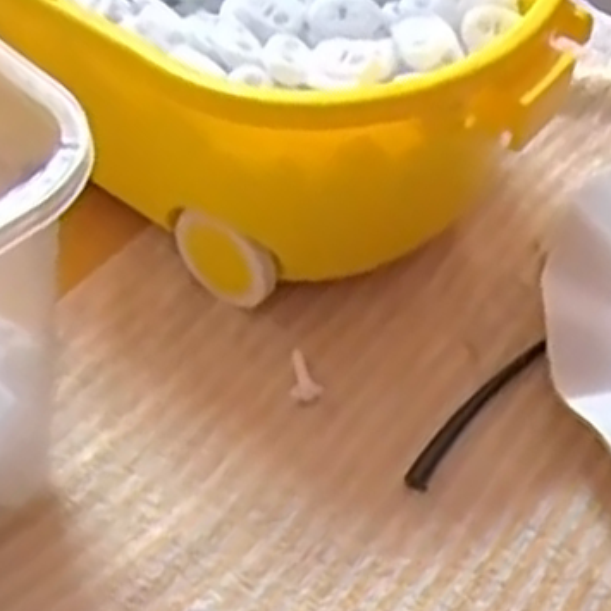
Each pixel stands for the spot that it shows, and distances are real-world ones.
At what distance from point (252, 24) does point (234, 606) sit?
18.1 cm

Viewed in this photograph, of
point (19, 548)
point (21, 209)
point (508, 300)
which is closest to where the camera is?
point (21, 209)

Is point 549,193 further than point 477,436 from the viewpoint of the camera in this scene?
Yes

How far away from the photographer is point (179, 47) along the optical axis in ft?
1.11

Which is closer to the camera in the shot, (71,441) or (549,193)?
(71,441)

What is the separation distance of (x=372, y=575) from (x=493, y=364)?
90 millimetres

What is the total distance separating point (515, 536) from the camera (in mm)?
339

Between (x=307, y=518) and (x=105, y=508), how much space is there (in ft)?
0.20

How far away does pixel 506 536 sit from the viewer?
33.9 centimetres

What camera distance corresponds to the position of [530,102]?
1.053ft

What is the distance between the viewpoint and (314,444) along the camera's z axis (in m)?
0.36

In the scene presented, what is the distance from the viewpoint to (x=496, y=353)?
1.247 ft

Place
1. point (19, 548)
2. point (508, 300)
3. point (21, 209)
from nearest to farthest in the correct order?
1. point (21, 209)
2. point (19, 548)
3. point (508, 300)

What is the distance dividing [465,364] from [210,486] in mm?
98

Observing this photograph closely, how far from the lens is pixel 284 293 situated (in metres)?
0.39

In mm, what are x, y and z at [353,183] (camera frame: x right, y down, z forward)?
(15, -38, 338)

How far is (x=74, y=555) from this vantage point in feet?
1.08

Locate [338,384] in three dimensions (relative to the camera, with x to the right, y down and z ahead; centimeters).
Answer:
(1.1, 2.7, 37.2)

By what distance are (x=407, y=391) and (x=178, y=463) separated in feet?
0.26

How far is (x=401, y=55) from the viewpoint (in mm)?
345

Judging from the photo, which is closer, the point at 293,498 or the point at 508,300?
the point at 293,498

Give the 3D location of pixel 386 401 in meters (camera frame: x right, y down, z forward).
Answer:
(0.027, 0.032, 0.369)

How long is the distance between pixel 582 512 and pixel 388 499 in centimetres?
6.0
